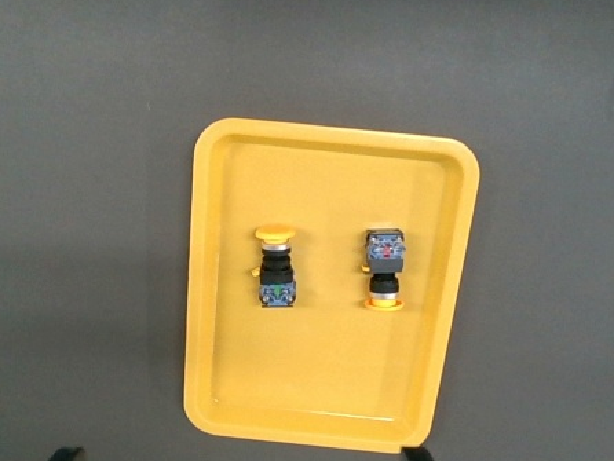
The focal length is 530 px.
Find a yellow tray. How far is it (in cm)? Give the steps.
Position in the image: (326, 372)
Edge pixels: (311, 443), (340, 128)
Span in pixels = sqrt((340 - 311)^2 + (443 - 128)^2) = 316 px
Actual span: about 33.5 cm
Depth = focal length * actual span / span in pixels = 530 * 33.5 / 316 = 56.2 cm
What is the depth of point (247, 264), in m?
0.56
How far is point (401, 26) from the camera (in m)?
0.48
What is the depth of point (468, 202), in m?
0.50
